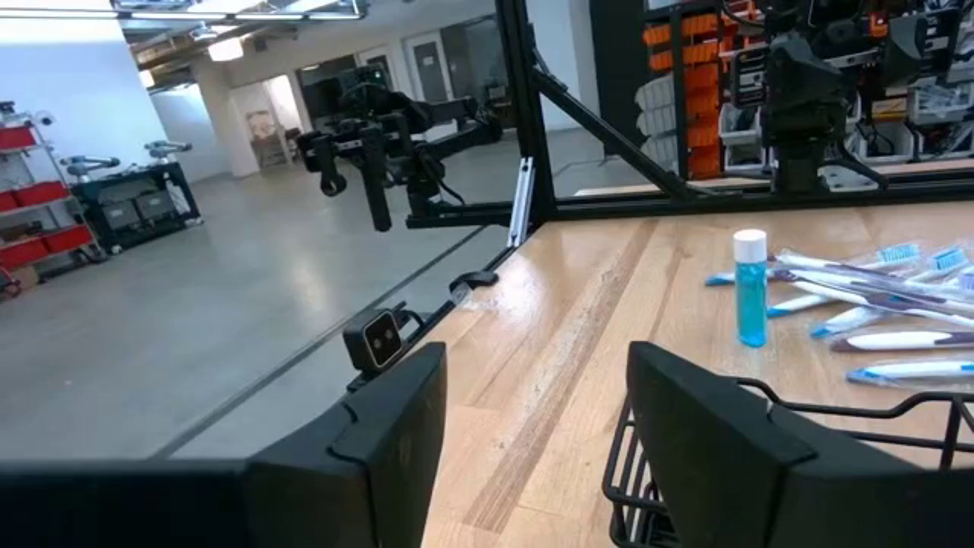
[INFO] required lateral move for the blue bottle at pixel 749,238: Right.
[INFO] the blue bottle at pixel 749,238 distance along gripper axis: 26 centimetres.
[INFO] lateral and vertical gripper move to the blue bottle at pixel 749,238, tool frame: Right by 18 centimetres, down by 5 centimetres.
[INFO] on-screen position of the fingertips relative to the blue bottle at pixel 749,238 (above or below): Below.
